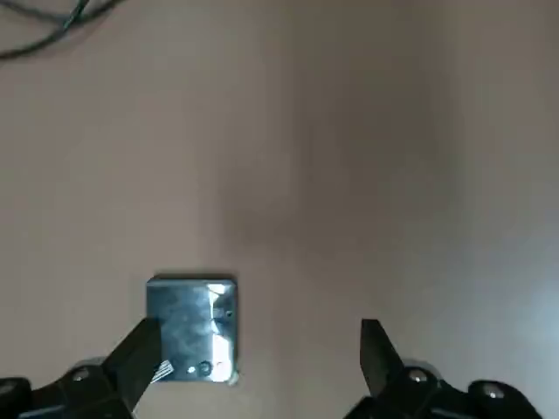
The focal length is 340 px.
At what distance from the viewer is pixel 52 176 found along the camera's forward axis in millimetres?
284

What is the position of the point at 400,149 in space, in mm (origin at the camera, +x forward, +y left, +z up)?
(289, -102, 55)

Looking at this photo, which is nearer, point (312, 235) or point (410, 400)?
point (410, 400)

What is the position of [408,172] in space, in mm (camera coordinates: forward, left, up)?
(289, -109, 36)

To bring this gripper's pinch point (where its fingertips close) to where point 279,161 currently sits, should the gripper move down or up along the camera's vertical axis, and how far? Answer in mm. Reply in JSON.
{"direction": "up", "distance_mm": 96}

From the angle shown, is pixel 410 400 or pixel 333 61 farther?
pixel 333 61

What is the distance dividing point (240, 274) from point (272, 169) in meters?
0.092

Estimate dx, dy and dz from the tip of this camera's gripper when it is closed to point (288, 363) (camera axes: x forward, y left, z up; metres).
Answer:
(0.128, -0.015, -0.075)

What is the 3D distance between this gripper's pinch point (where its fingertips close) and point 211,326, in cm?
13.2

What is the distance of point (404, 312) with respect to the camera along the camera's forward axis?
28.7cm

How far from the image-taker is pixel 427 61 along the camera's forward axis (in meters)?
0.291

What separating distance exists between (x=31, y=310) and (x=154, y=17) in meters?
0.269

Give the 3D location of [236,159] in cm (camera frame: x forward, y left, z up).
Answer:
(28.7, 3.8, 4.7)

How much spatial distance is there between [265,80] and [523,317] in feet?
0.988

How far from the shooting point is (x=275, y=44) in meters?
0.289

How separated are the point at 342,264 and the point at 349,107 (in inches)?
5.28

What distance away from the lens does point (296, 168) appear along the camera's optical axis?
28.8cm

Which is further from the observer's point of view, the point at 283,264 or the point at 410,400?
the point at 283,264

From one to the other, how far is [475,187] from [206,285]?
0.242m

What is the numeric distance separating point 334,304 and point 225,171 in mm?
145

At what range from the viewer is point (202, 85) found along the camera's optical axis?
28.7 centimetres

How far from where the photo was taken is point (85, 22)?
0.286m

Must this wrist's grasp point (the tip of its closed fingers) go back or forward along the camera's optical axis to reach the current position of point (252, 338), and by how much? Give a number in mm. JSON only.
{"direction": "forward", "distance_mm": 129}

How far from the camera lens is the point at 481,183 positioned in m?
0.290

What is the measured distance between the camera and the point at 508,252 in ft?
0.949
